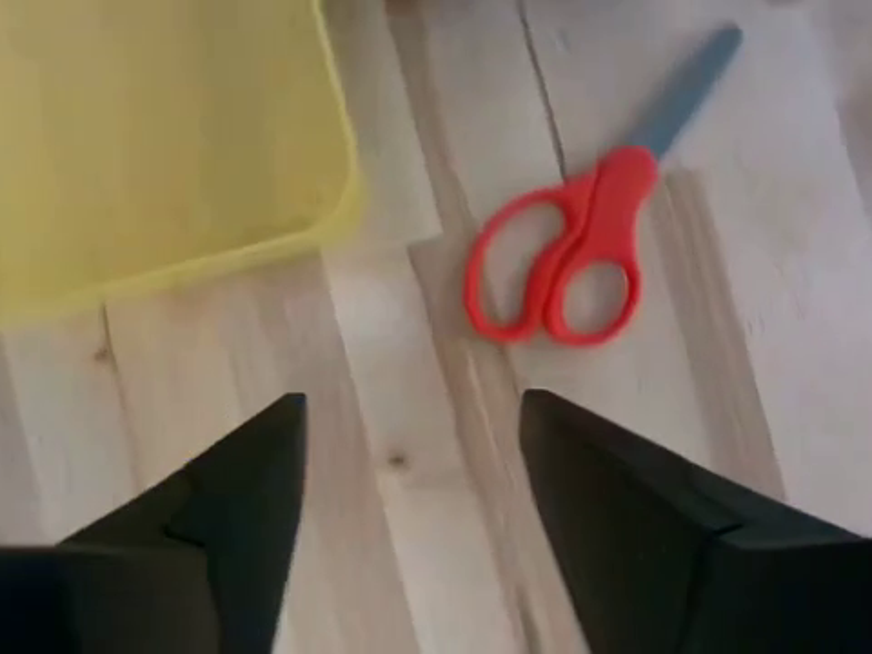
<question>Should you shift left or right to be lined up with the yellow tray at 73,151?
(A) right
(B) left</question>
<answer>(B) left</answer>
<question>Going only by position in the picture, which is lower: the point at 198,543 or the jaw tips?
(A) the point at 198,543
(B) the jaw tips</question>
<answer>(A) the point at 198,543</answer>
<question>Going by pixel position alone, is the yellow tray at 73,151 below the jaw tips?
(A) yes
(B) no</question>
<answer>(B) no</answer>
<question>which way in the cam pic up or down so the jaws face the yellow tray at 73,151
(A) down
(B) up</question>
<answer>(B) up</answer>
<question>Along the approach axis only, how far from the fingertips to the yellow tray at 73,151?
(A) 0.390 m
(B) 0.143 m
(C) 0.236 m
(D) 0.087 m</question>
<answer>(B) 0.143 m</answer>
